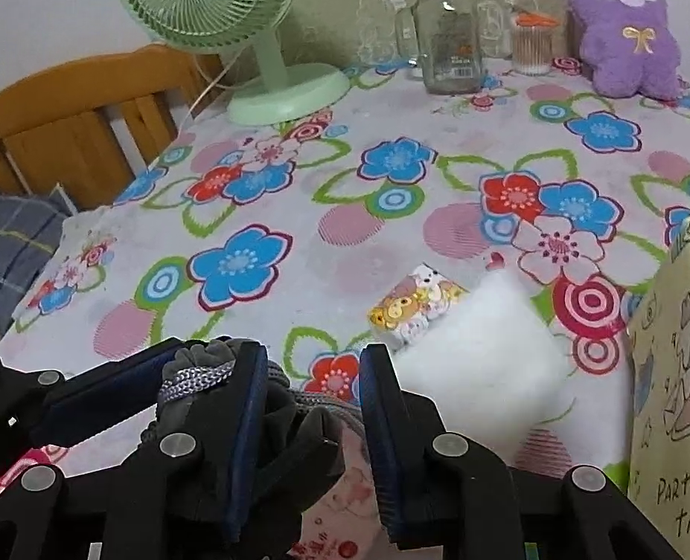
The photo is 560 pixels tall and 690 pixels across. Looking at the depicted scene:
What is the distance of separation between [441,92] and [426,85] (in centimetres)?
2.1

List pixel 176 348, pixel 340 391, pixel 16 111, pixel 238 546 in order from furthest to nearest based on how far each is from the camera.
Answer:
pixel 16 111 > pixel 340 391 > pixel 176 348 > pixel 238 546

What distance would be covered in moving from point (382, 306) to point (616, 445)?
0.155 meters

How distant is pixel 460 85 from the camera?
49.2cm

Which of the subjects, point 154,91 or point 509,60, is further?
point 154,91

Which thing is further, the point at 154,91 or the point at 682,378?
the point at 154,91

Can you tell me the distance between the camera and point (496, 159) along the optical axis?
15.38 inches

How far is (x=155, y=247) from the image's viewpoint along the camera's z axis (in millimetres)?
395

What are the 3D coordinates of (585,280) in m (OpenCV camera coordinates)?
(0.159, 0.003, 0.274)

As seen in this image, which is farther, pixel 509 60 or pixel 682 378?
pixel 509 60

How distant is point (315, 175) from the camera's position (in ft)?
1.417

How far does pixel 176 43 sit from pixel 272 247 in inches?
11.97

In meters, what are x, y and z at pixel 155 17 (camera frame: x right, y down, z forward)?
(-0.212, -0.296, 0.425)

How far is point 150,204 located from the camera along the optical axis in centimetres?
45.7

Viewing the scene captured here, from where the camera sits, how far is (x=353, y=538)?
0.186m

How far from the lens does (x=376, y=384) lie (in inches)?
4.06

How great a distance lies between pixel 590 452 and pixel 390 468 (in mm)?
173

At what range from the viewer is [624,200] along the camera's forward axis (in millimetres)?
319

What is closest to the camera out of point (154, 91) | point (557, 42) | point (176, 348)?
point (176, 348)

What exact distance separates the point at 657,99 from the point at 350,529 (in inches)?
21.61

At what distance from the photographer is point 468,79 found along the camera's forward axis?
48.6 cm

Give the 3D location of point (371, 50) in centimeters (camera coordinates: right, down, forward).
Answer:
(4.3, -34.1, 62.4)

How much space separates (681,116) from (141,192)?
2.068ft
